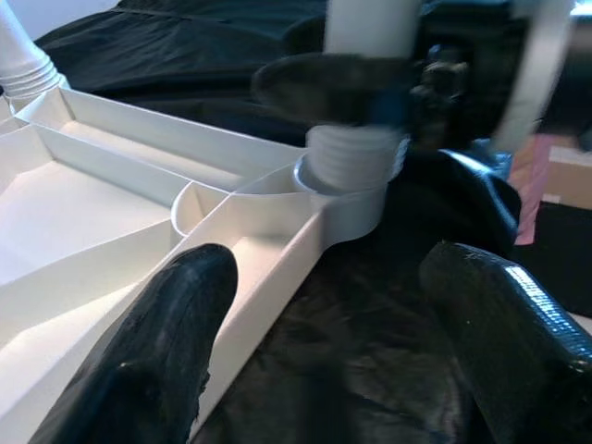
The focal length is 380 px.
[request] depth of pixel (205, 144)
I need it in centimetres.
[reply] 27.2 centimetres
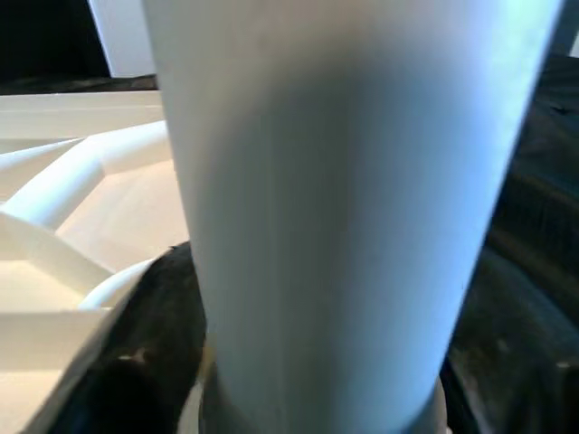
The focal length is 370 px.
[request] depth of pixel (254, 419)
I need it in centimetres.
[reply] 6.0 centimetres
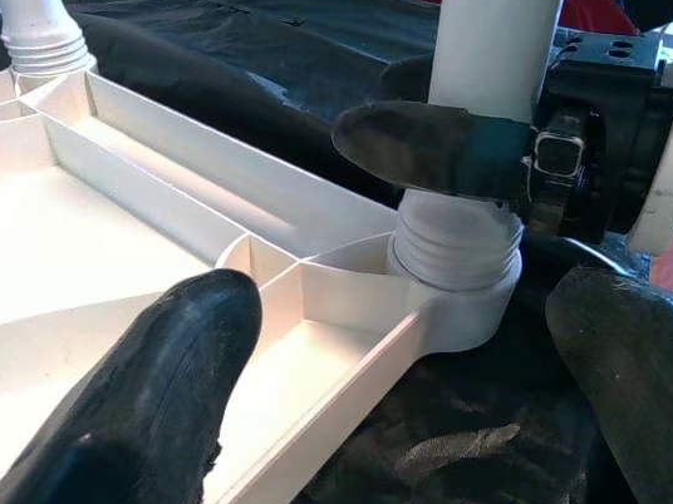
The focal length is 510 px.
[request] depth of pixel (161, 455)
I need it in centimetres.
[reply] 6.3 centimetres
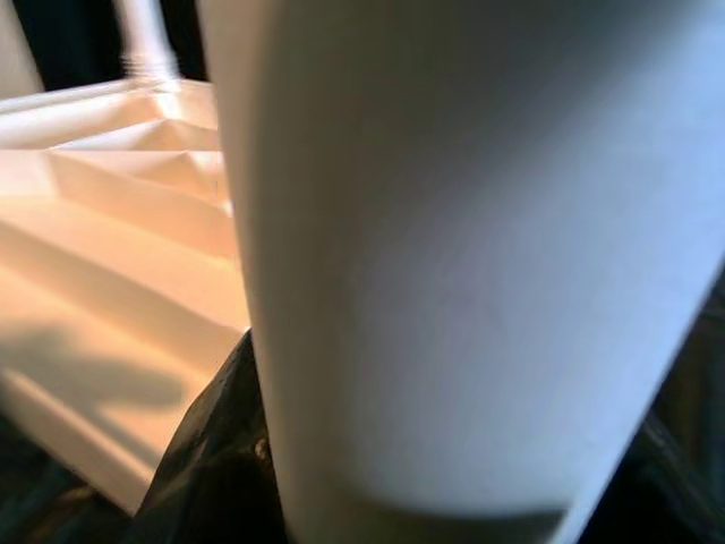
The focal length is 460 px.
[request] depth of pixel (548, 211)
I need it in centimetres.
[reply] 4.6 centimetres
